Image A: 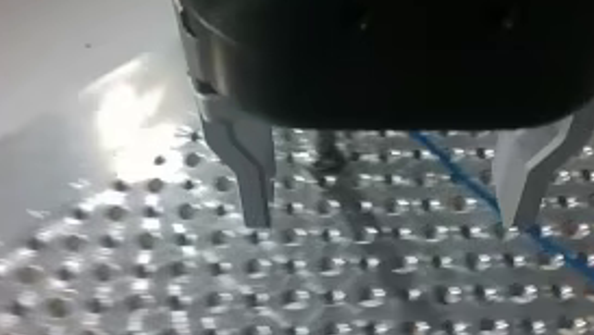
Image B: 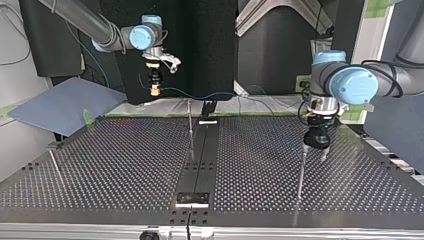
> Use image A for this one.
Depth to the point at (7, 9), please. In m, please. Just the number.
0.367
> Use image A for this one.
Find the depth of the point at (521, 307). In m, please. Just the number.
0.237
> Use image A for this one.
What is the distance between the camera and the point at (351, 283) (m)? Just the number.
0.246
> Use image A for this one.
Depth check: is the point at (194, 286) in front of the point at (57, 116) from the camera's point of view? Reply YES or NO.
YES
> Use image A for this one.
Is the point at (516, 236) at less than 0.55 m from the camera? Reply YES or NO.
YES
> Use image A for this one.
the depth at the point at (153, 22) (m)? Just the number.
0.358
